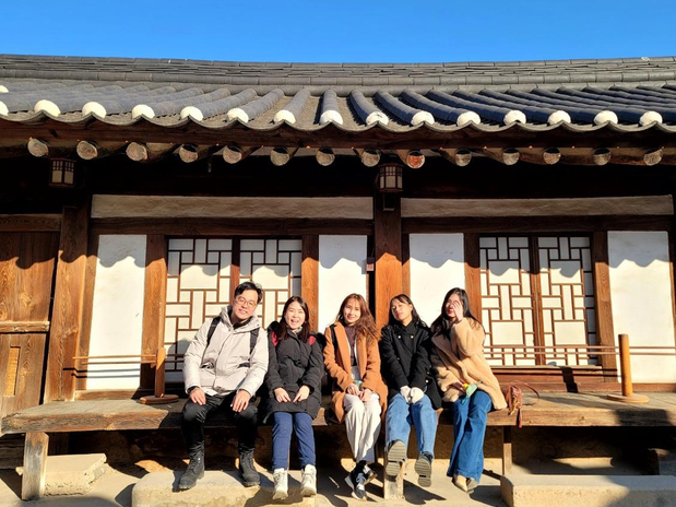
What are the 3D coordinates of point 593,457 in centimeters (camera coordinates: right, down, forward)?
(265, 211, 525)

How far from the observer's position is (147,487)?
3.90m

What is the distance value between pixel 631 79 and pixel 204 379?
7581 millimetres

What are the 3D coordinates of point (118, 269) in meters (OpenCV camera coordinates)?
(-2.35, 0.17, 5.45)

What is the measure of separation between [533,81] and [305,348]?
5828mm

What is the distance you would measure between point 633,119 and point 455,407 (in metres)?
2.83

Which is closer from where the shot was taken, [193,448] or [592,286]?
[193,448]

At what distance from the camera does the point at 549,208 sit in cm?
555

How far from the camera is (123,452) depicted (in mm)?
5298

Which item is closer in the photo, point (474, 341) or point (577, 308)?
point (474, 341)

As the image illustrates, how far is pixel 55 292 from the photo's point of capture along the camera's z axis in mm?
5349

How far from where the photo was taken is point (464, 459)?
413cm

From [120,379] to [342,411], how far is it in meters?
2.54

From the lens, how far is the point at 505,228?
5.53m

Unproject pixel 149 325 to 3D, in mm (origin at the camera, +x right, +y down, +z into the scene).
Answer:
(-1983, 751, 5349)

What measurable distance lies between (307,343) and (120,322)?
7.17ft

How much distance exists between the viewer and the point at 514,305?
5.53 metres

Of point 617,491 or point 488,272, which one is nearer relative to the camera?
point 617,491

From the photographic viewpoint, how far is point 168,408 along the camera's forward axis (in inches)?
184

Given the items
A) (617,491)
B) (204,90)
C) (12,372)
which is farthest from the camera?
(204,90)

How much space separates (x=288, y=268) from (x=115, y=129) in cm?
225

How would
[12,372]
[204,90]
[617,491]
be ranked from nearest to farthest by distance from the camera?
[617,491] → [12,372] → [204,90]

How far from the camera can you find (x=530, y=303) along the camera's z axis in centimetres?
553
